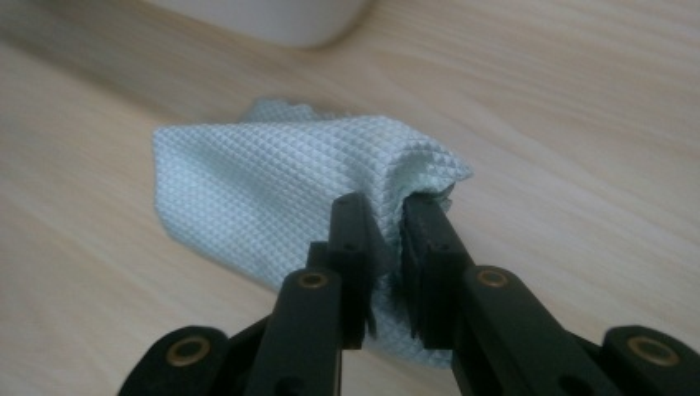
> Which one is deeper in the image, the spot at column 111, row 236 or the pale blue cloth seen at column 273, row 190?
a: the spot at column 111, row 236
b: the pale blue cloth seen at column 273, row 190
a
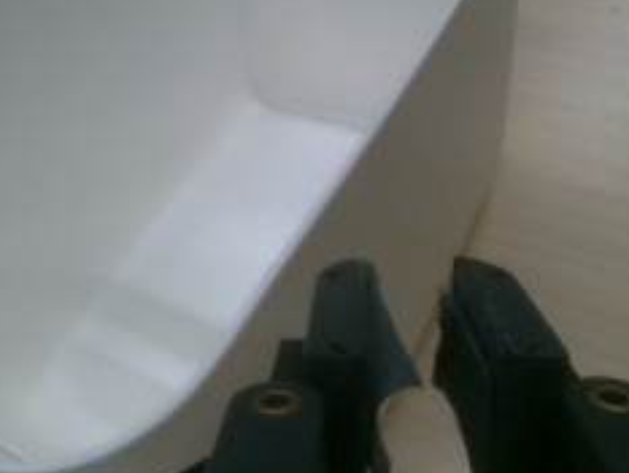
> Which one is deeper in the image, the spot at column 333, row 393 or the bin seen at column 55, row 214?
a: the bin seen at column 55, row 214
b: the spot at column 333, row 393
a
